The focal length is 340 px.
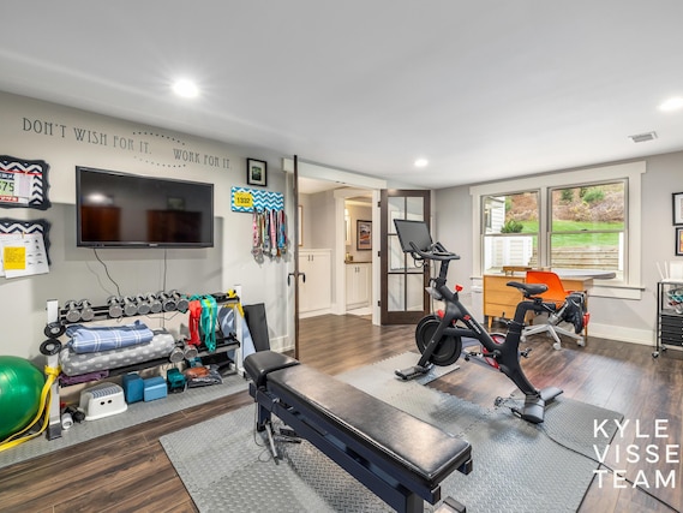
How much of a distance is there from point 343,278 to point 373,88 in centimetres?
436

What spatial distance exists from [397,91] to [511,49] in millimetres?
756

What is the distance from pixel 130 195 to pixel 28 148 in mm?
693

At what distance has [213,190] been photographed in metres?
3.16

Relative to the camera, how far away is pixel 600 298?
449cm

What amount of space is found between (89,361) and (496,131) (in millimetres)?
3778

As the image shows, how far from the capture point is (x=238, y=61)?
80.6 inches

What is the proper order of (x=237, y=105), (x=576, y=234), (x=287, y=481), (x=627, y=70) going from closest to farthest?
(x=287, y=481) → (x=627, y=70) → (x=237, y=105) → (x=576, y=234)

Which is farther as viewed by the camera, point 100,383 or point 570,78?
point 100,383

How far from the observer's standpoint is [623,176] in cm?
427

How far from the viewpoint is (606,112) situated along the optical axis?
2.75 m

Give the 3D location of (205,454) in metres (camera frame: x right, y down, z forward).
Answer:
(-0.79, 1.16, 2.02)

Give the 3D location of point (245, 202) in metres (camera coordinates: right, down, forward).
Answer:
(-1.02, -0.57, 3.66)

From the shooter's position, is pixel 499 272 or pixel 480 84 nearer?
pixel 480 84

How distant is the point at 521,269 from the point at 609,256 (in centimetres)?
106

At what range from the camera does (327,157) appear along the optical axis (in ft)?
13.7

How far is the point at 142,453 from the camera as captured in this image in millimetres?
2044

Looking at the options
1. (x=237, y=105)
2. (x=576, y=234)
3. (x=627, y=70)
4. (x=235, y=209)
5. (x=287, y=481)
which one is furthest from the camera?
(x=576, y=234)

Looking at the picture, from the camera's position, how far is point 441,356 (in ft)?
9.73

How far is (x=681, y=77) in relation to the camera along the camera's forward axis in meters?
2.19

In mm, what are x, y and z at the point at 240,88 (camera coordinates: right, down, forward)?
(-695, -1160, 2379)

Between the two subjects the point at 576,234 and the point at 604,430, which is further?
the point at 576,234

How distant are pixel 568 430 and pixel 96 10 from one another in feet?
11.5
